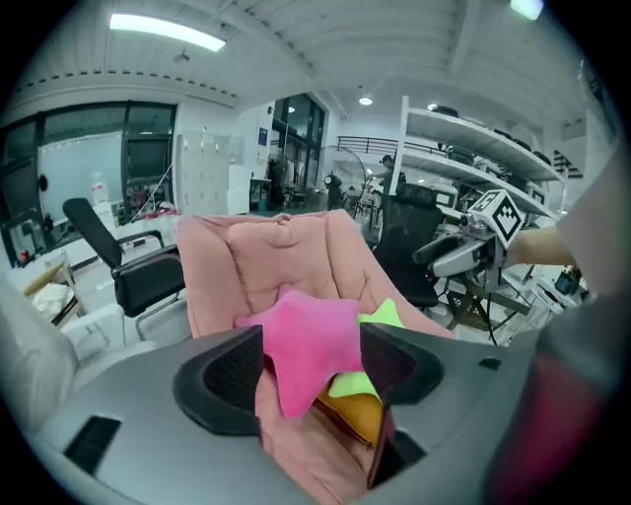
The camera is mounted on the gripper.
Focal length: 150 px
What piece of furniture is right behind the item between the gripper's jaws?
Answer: A pink padded chair
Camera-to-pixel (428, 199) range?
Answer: about 984 mm
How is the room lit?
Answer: Brightly, by white ceiling lights
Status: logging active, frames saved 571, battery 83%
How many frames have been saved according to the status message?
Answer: 571 frames
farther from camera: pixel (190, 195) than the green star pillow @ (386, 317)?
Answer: yes
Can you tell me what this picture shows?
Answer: A gripper's wide-angle view of a pink star-shaped plush between its jaws, in front of a pink padded chair in a workshop-like room with office chairs and white shelves.
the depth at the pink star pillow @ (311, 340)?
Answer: about 261 mm
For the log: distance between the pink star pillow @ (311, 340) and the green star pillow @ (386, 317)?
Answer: about 308 mm
